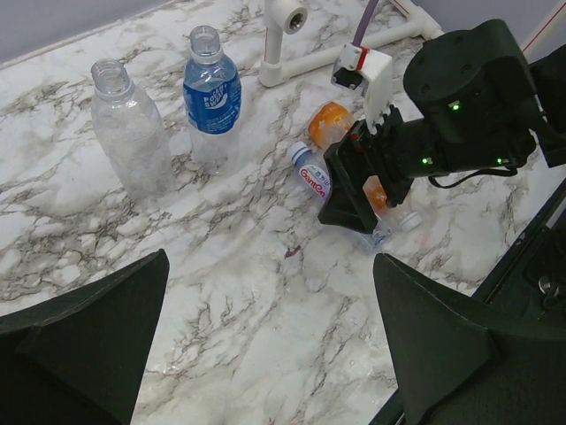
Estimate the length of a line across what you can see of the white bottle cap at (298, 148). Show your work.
Real span ≈ 3.0 cm
Edge pixels: (289, 158), (304, 144)
Apparent span = √((304 - 289)² + (158 - 144)²) = 21 px
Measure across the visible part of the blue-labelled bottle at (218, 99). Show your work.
Real span ≈ 6.4 cm
Edge pixels: (184, 99), (240, 99)
Apparent span = 240 - 184 = 56 px
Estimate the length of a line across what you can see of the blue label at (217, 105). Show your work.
Real span ≈ 6.1 cm
Edge pixels: (188, 112), (240, 101)
Apparent span = √((240 - 188)² + (112 - 101)²) = 53 px
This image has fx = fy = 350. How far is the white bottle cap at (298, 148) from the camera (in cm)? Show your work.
Depth = focal length × real span / apparent span = 350 × 3.0 / 21 = 50.0 cm
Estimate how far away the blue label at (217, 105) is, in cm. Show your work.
Depth = focal length × real span / apparent span = 350 × 6.1 / 53 = 40.3 cm
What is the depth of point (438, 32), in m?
0.676
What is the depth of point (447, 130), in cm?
26.0
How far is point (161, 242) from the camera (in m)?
0.444
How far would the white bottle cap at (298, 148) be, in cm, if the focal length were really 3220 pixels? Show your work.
Depth = focal length × real span / apparent span = 3220 × 3.0 / 21 = 460.0 cm
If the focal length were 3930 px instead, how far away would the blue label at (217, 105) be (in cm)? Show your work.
Depth = focal length × real span / apparent span = 3930 × 6.1 / 53 = 452.3 cm
